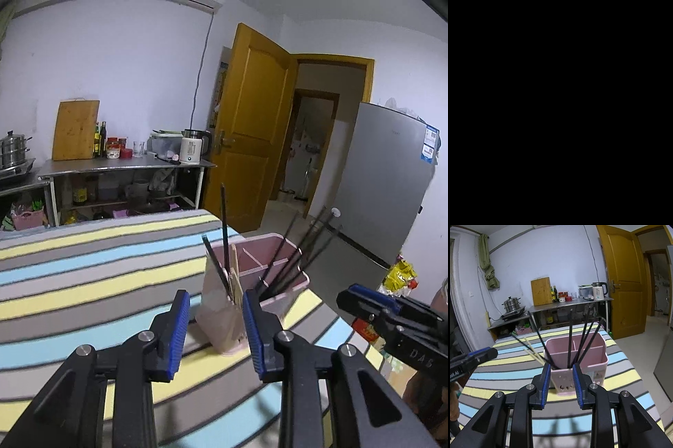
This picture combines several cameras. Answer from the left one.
Are the camera and the spot at 188,354 separated by more than 2 ft? (Y/N)
Answer: N.
The spot at 273,207 or the spot at 235,245: which one is farther away from the camera?
Answer: spot at 273,207
By how much does the camera's distance to the spot at 235,155 exceed its distance to the spot at 204,335 in feet? Digits only.
Answer: 4.6
What's the range from the camera to the spot at 77,220 in feet? Digits only.
Answer: 4.3
